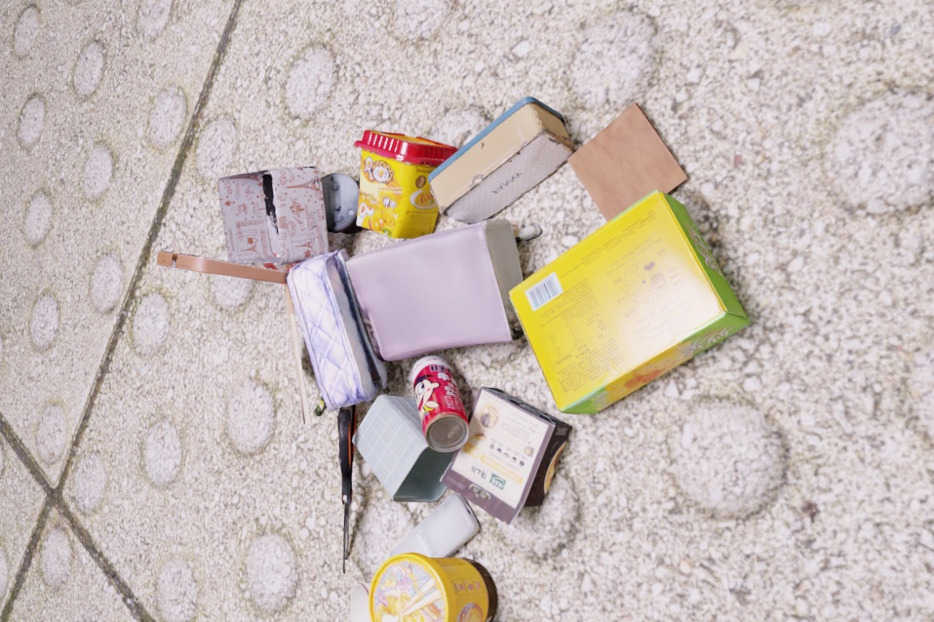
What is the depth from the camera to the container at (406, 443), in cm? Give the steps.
Edge pixels: (371, 404), (440, 497)
Physical size across the view ≈ 14.5 cm
Apparent size = √((440 − 371)² + (497 − 404)²) = 116 px
Focal length ≈ 890 px
Depth = focal length × physical size / apparent size = 890 × 14.5 / 116 = 111.2 cm
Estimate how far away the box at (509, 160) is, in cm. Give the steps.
Edge pixels: (441, 212), (561, 115)
Physical size across the view ≈ 18.4 cm
Apparent size = √((561 − 441)² + (212 − 115)²) = 154 px
Depth = focal length × physical size / apparent size = 890 × 18.4 / 154 = 106.3 cm
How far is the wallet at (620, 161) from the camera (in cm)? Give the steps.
Edge pixels: (619, 114), (671, 191)
Physical size across the view ≈ 10.4 cm
Apparent size = √((671 − 619)² + (191 − 114)²) = 93 px
Depth = focal length × physical size / apparent size = 890 × 10.4 / 93 = 99.5 cm
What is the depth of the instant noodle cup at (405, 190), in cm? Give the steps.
Edge pixels: (405, 135), (405, 238)
Physical size across the view ≈ 13.5 cm
Apparent size = 238 − 135 = 103 px
Depth = focal length × physical size / apparent size = 890 × 13.5 / 103 = 116.7 cm
